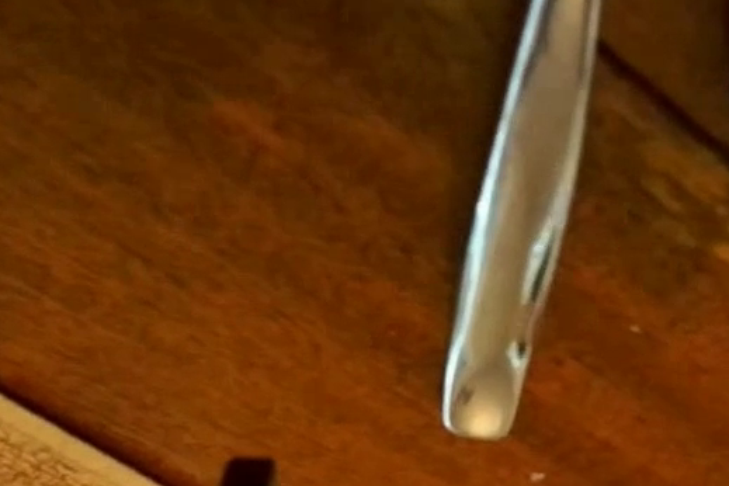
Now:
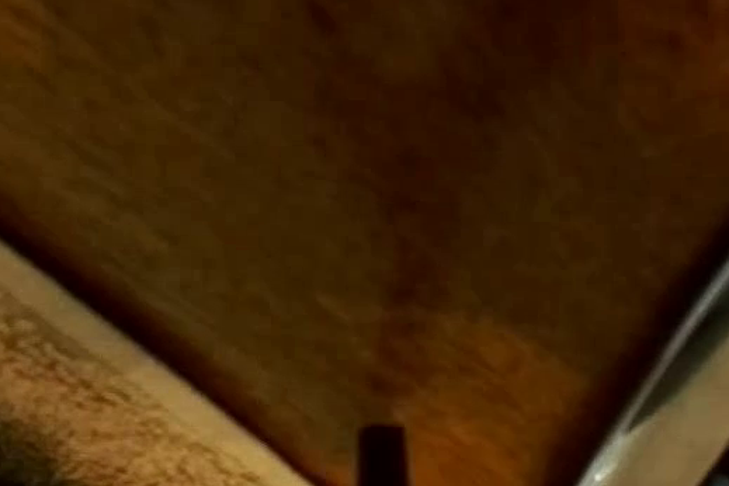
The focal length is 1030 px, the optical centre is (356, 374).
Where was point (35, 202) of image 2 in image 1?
[41, 383]
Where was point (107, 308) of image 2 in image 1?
[93, 438]
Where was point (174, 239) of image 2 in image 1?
[125, 395]
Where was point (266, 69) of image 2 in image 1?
[155, 306]
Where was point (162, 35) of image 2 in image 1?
[97, 296]
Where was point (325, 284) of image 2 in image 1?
[218, 412]
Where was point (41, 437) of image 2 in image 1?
out of view
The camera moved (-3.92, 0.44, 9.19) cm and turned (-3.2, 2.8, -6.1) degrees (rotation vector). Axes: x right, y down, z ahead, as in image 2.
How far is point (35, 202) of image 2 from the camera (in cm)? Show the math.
Same point in image 1: (41, 383)
Lens distortion: small
With the camera's turn undone = (41, 383) rotated by (3.2, -2.8, 6.1) degrees = (-12, 288)
Shift in y = 288 - 202 = 86 px
Pixels from centre = 288 - 374 = -86 px
Depth = (focal length * move down - pixels from centre * move ahead) / shift = (1030 * 0.44 - (-86) * 9.19) / 86 = (453.2 - (-790.34)) / 86 = 1243.54 / 86 = 14.5 cm
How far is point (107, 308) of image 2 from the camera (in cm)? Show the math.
Same point in image 1: (93, 438)
Lens distortion: small
With the camera's turn undone = (93, 438) rotated by (3.2, -2.8, 6.1) degrees = (37, 350)
Shift in x = 37 - 107 = -70 px
Pixels from centre = 37 - 356 = -319 px
Depth = (focal length * move right - pixels from centre * move ahead) / shift = (1030 * (-3.92) - (-319) * 9.19) / (-70) = (-4037.6 - (-2931.61)) / (-70) = -1105.99 / (-70) = 15.8 cm
